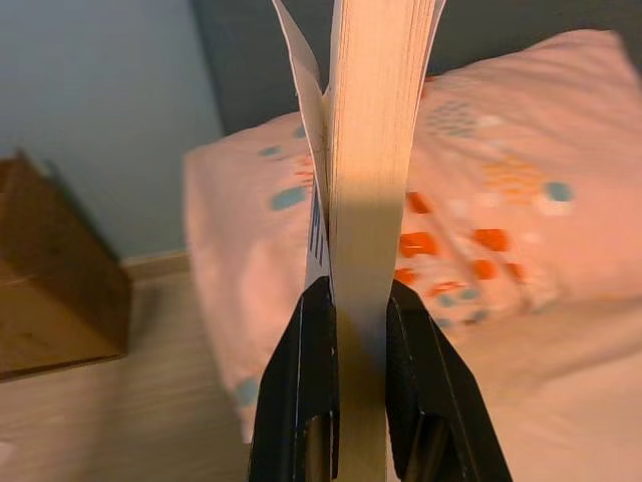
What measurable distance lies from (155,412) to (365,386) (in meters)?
0.879

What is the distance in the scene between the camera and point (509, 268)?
374 mm

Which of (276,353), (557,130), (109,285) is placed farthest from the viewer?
(109,285)

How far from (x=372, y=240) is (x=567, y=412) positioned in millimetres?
427

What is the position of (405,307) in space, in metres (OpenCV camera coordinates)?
(0.017, 0.014, 0.082)

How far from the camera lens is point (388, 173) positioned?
0.261 feet

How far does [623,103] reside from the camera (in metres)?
0.482

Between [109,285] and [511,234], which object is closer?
[511,234]

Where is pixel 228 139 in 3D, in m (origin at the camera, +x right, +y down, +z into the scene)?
(-0.122, -0.130, 0.537)

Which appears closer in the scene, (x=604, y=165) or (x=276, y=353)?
(x=276, y=353)

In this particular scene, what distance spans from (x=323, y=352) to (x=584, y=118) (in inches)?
19.96

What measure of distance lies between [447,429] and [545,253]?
367mm

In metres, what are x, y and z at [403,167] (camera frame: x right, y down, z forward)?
(0.016, -0.014, 0.080)

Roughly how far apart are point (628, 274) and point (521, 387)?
15.6cm

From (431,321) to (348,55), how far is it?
53mm

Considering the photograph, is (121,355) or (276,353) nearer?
(276,353)

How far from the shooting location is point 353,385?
0.086 metres

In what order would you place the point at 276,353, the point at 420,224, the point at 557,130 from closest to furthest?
the point at 276,353 → the point at 420,224 → the point at 557,130

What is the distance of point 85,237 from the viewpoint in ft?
2.589

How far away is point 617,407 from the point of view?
15.78 inches

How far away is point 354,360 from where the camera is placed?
0.085m

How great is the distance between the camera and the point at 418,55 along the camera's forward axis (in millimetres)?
76

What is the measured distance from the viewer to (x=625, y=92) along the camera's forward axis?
49.6cm
